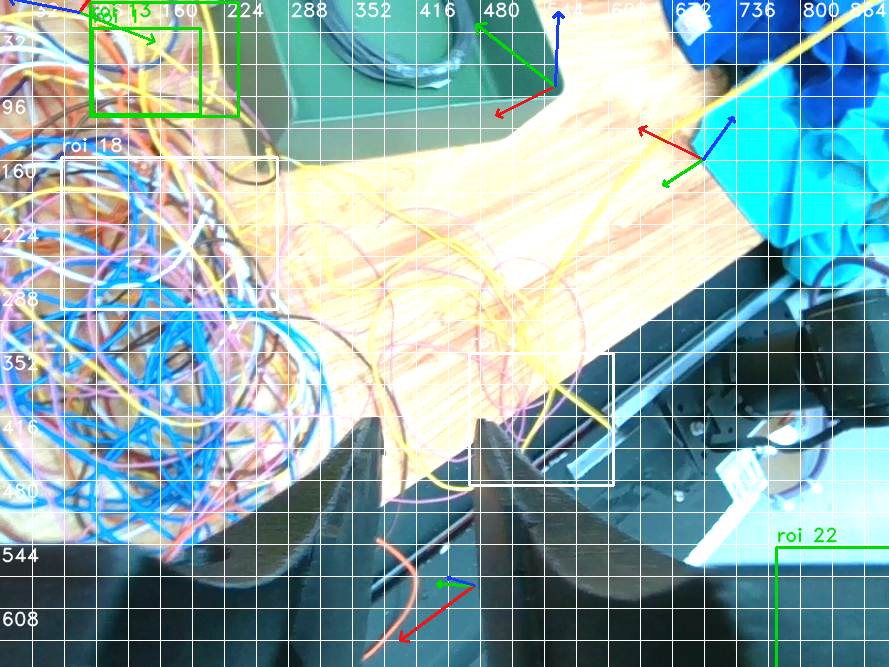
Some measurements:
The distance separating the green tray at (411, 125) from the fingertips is 25.9cm.
